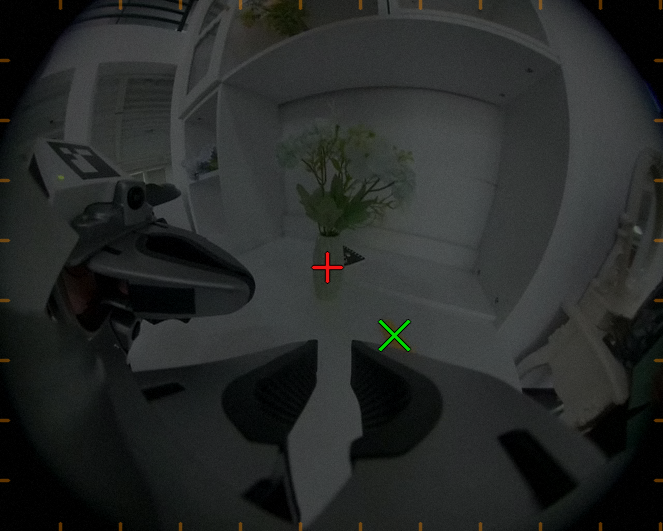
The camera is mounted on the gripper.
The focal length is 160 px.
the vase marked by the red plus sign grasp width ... 1.9 inches
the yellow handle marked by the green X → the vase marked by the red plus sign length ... 5.8 inches
